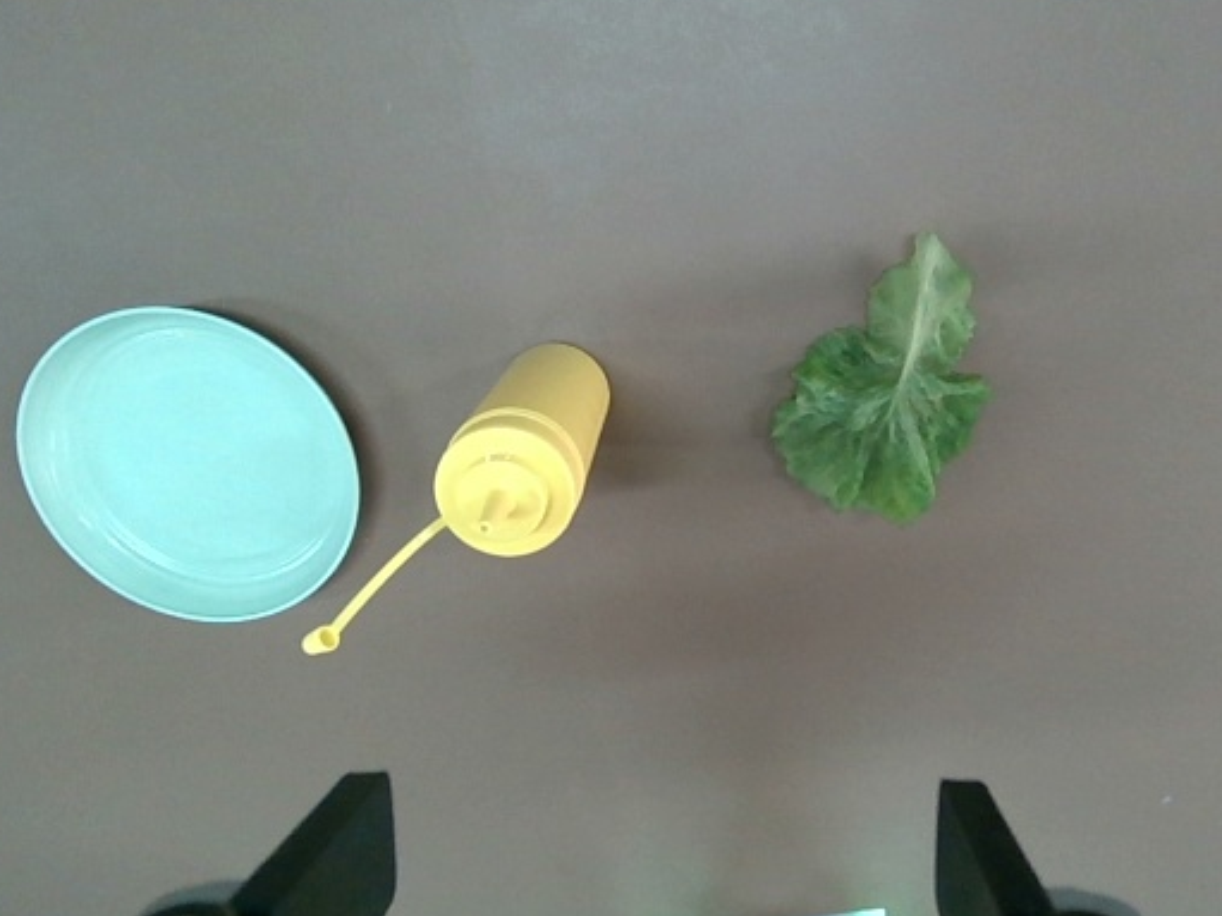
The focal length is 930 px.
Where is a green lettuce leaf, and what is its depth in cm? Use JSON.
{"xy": [886, 402], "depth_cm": 54.4}
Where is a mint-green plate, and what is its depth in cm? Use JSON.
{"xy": [187, 465], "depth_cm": 56.2}
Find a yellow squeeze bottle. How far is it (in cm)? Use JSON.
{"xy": [522, 453], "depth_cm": 39.8}
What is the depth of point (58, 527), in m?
0.56
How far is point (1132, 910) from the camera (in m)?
0.70
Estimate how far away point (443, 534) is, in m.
0.59
